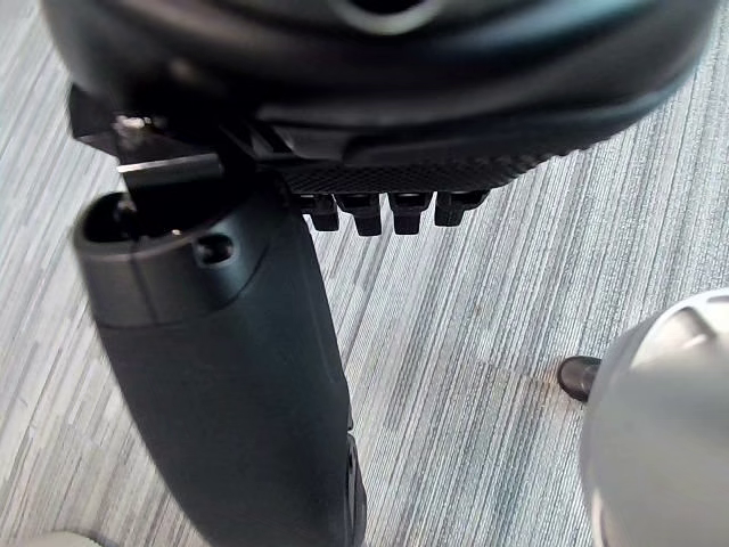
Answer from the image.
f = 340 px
depth reading for the spot at (291, 242) (meters) = 0.068
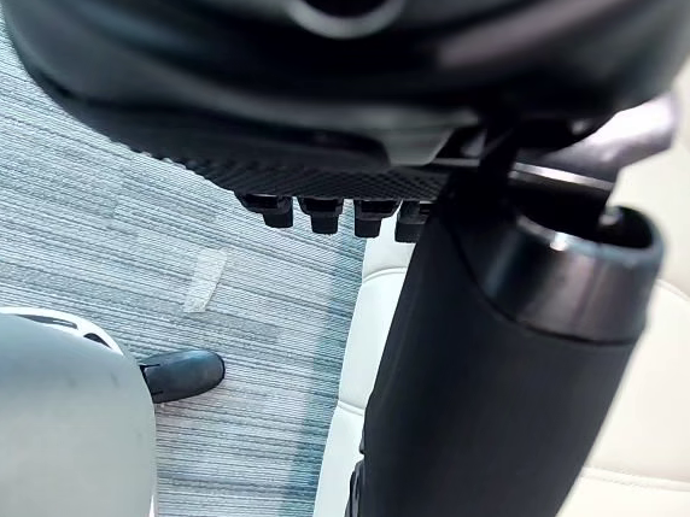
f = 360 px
depth reading for the spot at (68, 199) (meters) = 0.537
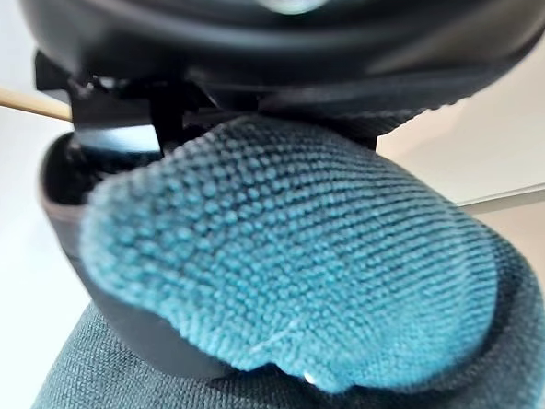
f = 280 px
depth reading for the spot at (359, 172) (meters) = 0.061
